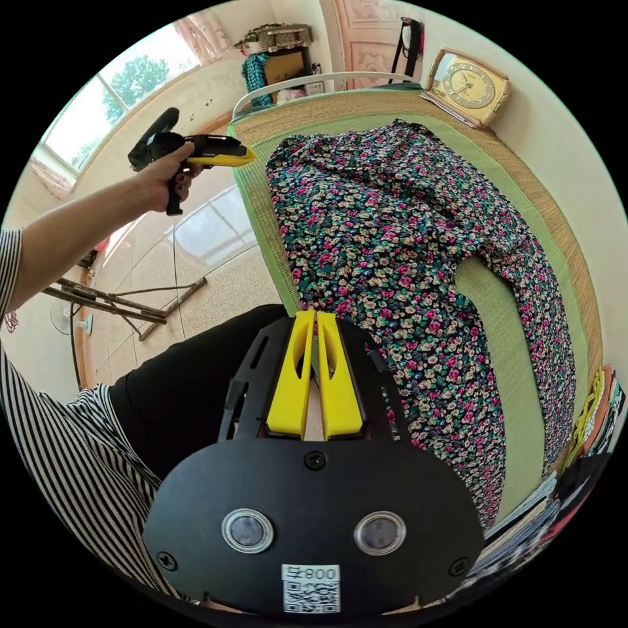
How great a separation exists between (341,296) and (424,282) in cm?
11.1

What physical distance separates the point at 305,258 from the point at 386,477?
0.227 m

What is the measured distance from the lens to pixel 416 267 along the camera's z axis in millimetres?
211

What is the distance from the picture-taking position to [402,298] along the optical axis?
208 mm

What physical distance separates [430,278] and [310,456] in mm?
238

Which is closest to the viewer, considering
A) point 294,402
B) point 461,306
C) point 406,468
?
point 406,468

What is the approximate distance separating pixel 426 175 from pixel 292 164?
0.240 metres

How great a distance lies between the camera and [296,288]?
226 mm

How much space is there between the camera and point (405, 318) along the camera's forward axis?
204 mm

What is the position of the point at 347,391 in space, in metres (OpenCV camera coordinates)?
(0.013, 0.029, 0.072)

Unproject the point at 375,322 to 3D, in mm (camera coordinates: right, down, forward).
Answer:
(70, 2, 206)

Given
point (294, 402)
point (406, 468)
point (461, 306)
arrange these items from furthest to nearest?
1. point (461, 306)
2. point (294, 402)
3. point (406, 468)

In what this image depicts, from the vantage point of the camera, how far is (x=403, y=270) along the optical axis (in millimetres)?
212

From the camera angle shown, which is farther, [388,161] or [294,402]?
[388,161]

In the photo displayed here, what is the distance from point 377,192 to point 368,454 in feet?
1.053

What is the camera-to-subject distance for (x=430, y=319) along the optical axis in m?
0.201

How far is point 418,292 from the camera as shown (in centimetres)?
20.8

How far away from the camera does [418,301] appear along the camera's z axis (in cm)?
20.6

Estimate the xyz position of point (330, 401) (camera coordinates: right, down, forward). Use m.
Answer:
(0.006, 0.032, 0.068)

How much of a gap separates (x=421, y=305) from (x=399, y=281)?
0.132 ft

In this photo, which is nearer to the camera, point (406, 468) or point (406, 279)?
point (406, 468)

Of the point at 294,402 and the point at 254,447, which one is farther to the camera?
the point at 294,402

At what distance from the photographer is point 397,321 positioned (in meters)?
0.204
